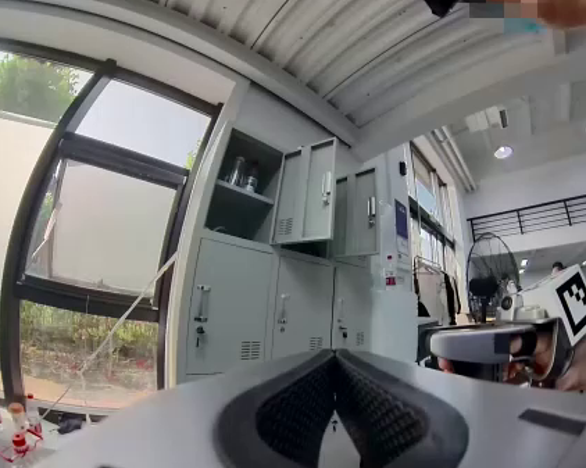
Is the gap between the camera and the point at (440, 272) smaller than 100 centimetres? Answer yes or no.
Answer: No
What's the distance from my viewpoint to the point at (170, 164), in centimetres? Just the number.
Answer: 129.5
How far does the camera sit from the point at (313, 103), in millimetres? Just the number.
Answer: 1633
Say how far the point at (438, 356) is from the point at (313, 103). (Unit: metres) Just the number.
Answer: 1.921
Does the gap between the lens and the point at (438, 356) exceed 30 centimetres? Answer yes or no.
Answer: No
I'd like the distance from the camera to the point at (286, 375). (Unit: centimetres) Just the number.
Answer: 7.7
